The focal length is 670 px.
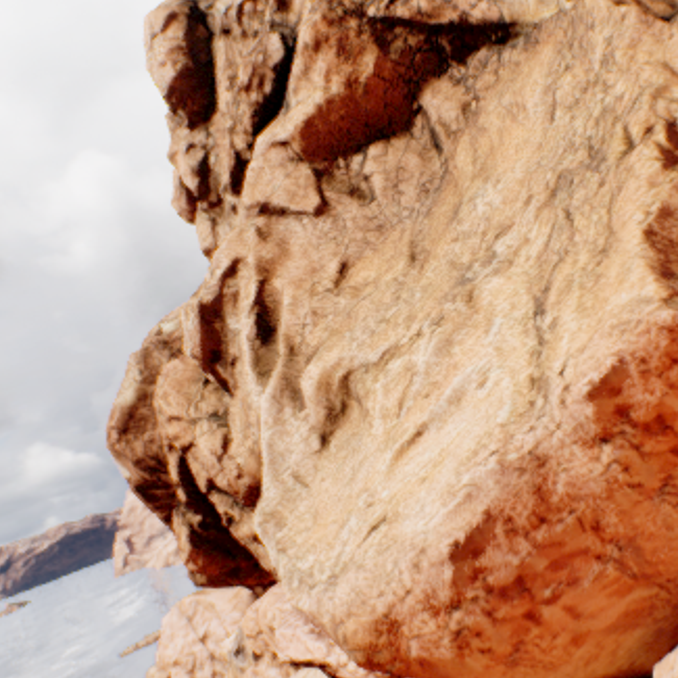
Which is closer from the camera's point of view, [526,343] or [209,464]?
[526,343]

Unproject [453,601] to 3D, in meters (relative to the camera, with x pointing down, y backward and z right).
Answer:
(3.78, -9.38, 1.67)

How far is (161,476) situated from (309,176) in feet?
70.6

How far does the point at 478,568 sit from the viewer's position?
9.41 meters

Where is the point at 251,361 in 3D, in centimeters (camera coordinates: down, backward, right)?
(53, -1566, -193)

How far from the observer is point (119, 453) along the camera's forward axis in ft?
116

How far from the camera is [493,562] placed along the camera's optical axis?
9.46 m

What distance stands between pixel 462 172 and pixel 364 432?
7.11 metres

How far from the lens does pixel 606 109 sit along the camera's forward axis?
12961mm

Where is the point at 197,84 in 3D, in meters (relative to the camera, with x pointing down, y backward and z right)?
(-7.79, -21.32, -4.22)

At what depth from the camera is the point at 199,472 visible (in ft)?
66.7

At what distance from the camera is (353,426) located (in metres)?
13.0

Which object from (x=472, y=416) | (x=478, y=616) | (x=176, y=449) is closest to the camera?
(x=478, y=616)

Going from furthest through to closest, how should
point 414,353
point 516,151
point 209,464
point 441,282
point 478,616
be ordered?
point 209,464 > point 516,151 > point 441,282 > point 414,353 > point 478,616

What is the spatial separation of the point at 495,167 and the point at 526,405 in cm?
636

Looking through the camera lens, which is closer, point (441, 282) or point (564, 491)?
point (564, 491)

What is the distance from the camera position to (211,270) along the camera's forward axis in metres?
17.0

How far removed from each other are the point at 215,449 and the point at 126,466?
1901 centimetres

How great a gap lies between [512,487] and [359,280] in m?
6.97

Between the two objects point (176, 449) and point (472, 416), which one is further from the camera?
point (176, 449)

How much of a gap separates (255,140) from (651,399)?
14.1 metres

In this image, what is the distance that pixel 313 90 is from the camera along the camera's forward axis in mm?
17589

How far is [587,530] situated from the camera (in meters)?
9.67
